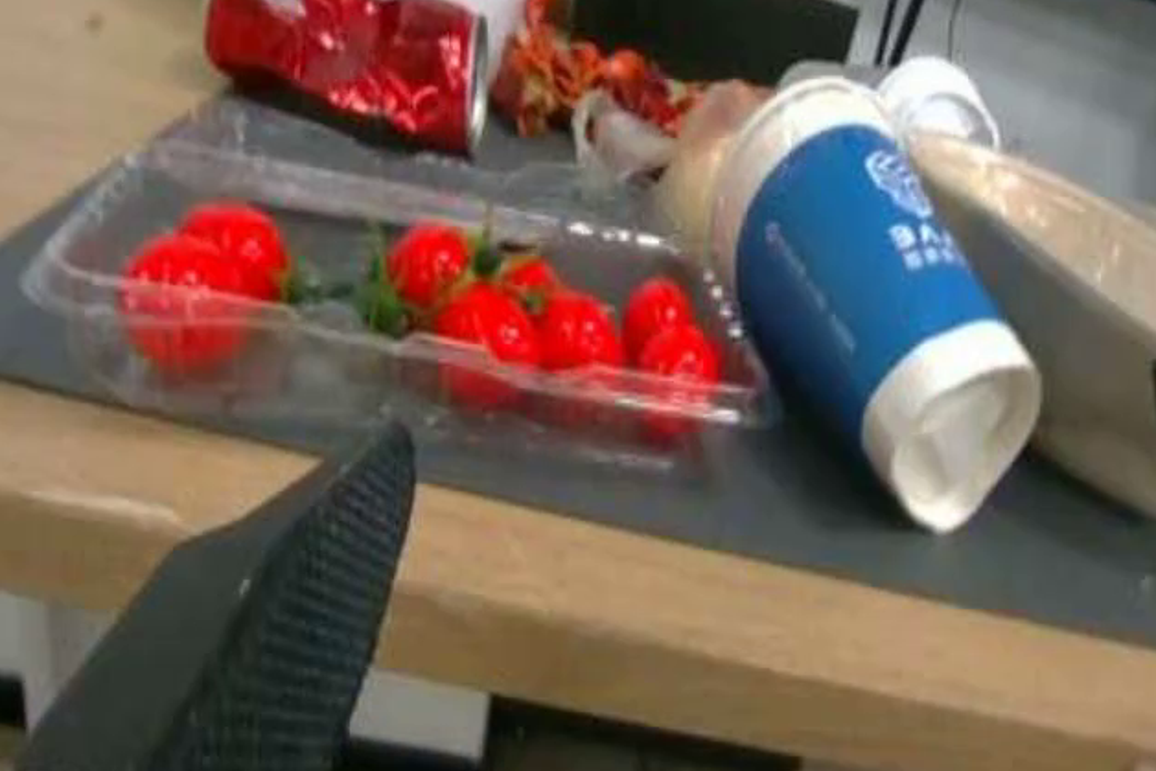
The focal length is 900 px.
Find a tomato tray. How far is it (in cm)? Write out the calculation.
Position in the image: (308, 363)
Edges: (43, 248), (740, 324)
Size in pixels = √((740 − 43)² + (324 − 248)²) = 701 px
Real size ≈ 19.4 cm
Distance from the camera = focal length × real size / size in pixels = 900 × 19.4 / 701 = 24.9 cm
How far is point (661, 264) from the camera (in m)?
0.33
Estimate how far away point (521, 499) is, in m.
0.24
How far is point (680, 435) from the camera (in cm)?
27.5
